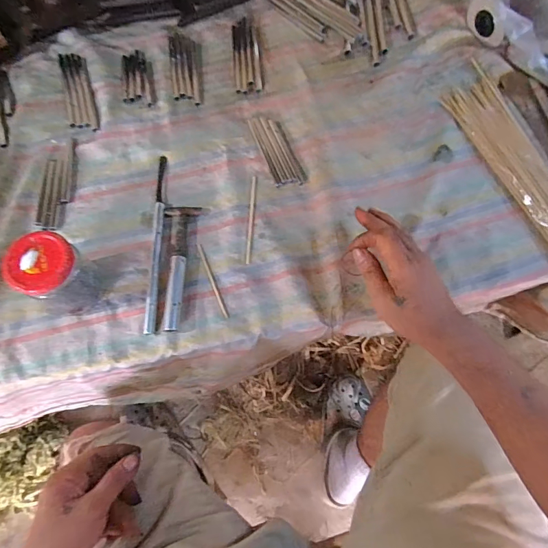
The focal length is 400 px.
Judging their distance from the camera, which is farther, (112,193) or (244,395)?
(244,395)

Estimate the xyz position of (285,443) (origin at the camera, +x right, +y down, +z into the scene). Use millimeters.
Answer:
(26, 391, 922)

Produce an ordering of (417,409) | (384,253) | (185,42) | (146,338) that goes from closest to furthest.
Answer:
1. (384,253)
2. (146,338)
3. (417,409)
4. (185,42)

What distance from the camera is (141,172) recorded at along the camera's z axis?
0.536 m

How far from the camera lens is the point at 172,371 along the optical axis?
0.510m

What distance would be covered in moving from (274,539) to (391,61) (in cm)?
64.8

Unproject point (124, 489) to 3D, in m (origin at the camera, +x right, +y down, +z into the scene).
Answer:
(-0.154, 0.223, 0.413)

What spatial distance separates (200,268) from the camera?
1.605 ft

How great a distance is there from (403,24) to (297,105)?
8.53 inches

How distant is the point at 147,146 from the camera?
1.791 feet

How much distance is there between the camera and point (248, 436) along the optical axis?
3.041 feet

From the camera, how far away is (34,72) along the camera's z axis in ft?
1.913

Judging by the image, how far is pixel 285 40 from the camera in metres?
0.599

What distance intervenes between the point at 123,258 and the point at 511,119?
1.773 ft

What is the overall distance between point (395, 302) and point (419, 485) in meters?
0.232

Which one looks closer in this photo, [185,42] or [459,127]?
[459,127]

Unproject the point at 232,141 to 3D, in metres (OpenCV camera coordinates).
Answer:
(-0.056, -0.179, 0.539)

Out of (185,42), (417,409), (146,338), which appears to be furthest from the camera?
(185,42)

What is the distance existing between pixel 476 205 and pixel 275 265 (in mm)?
268

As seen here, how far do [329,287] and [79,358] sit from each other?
29.7 cm

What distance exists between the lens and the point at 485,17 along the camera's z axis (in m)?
0.562

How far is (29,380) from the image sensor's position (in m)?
0.442

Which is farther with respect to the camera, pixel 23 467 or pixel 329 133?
pixel 23 467
